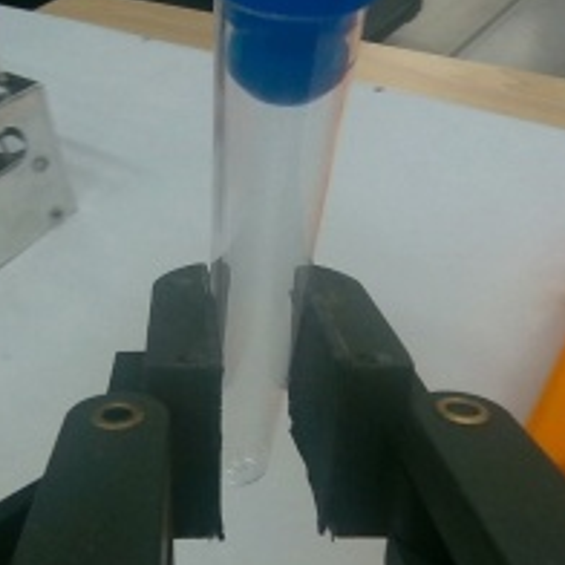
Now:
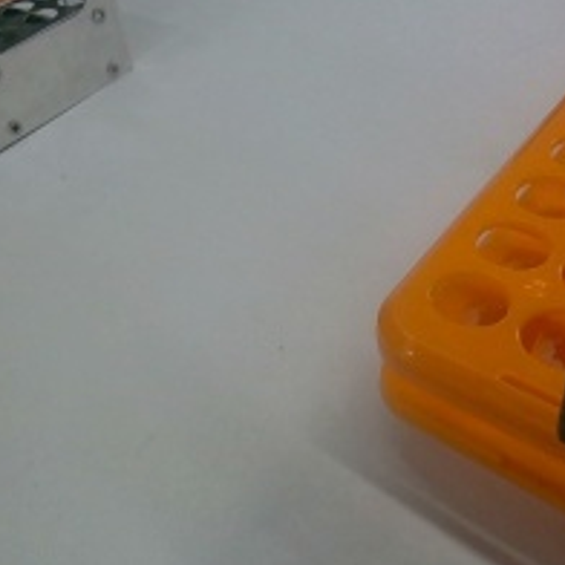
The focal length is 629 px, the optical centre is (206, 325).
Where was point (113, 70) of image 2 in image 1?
[56, 215]
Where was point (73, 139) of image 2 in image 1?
[15, 304]
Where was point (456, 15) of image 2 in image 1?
[416, 161]
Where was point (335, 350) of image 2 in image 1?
out of view
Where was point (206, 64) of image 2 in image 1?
[158, 209]
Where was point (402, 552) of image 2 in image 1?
out of view
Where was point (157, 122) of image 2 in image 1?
[109, 284]
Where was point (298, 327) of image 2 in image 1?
out of view
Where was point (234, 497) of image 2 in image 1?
out of view
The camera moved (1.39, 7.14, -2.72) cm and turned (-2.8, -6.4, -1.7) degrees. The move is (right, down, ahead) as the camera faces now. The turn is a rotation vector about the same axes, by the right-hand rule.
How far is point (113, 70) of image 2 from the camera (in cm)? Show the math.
Match in image 1: (56, 215)
Lens distortion: small
Corrected for the turn = (56, 215) rotated by (2.8, 6.4, 1.7) degrees = (131, 182)
Disparity in y = 182 − 70 = 112 px
Pixels from centre = 182 − 325 = -143 px
Depth = (focal length × move down − pixels from centre × move ahead) ÷ disparity = (629 × 7.14 − (-143) × (-2.72)) ÷ 112 = (4491.06 − 388.96) ÷ 112 = 4102.1 ÷ 112 = 36.6 cm
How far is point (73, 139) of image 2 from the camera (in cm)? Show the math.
Match in image 1: (15, 304)
Lens distortion: small
Corrected for the turn = (15, 304) rotated by (2.8, 6.4, 1.7) degrees = (90, 270)
Disparity in y = 270 − 139 = 131 px
Pixels from centre = 270 − 325 = -55 px
Depth = (focal length × move down − pixels from centre × move ahead) ÷ disparity = (629 × 7.14 − (-55) × (-2.72)) ÷ 131 = (4491.06 − 149.6) ÷ 131 = 4341.46 ÷ 131 = 33.1 cm
